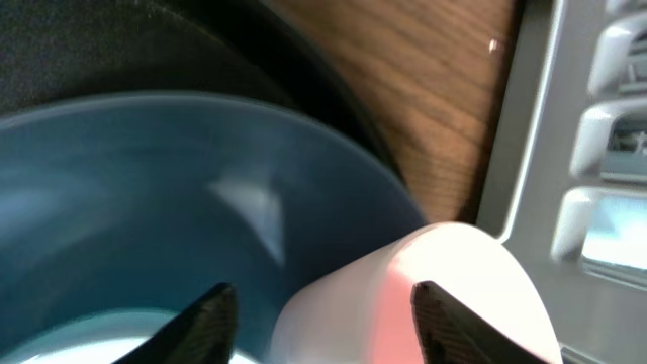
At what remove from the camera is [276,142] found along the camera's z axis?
14.3 cm

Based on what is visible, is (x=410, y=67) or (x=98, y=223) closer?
(x=98, y=223)

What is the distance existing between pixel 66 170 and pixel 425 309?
127 mm

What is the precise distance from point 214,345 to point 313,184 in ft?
0.282

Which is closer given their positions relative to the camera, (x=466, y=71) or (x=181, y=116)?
(x=181, y=116)

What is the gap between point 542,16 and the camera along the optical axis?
18.7 cm

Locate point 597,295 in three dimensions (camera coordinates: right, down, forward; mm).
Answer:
(113, 47, 135)

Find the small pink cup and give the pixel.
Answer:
(392,322)

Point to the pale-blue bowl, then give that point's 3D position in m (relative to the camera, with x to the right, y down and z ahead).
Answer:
(152, 202), at (-0.069, 0.008, 0.130)

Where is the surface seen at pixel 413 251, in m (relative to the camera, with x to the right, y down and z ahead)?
(0.026, 0.020, 0.096)

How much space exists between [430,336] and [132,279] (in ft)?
0.375

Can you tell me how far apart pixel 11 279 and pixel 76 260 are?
0.71 inches

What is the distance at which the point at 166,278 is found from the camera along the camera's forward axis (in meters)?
0.136

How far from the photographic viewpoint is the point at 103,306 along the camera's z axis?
4.97 inches

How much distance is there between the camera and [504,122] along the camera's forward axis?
0.652 ft

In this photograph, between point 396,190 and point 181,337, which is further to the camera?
point 396,190

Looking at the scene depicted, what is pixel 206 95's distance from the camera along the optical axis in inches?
5.06

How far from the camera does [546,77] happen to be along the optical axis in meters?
0.170

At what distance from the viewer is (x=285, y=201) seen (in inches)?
5.98
